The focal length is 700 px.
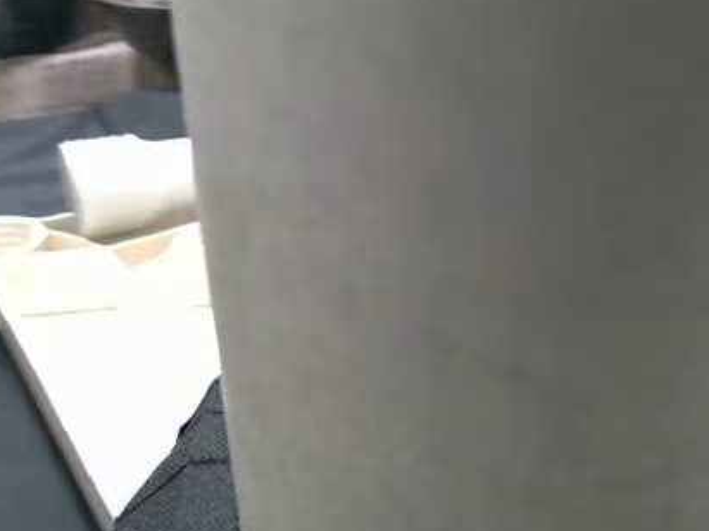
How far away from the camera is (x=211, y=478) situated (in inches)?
2.70

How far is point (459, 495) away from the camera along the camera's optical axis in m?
0.056

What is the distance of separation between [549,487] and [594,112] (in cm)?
2.9

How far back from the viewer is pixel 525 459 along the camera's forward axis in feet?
0.180

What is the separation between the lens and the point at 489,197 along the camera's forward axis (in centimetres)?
4.9

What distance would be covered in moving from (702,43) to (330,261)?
0.095 feet

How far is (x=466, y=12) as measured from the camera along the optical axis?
4.5 cm

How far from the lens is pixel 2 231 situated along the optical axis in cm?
32.9

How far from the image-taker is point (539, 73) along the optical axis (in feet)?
0.150

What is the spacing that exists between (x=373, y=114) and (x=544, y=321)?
19 mm

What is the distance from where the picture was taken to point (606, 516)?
56 millimetres

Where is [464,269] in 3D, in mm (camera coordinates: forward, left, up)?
(50, -8, 0)

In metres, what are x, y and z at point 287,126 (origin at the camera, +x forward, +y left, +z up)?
(0.051, 0.005, 0.010)

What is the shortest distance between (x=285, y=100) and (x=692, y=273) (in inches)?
1.25

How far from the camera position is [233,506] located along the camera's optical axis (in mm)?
65

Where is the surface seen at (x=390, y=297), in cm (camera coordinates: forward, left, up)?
(5.2, -0.3, -0.2)
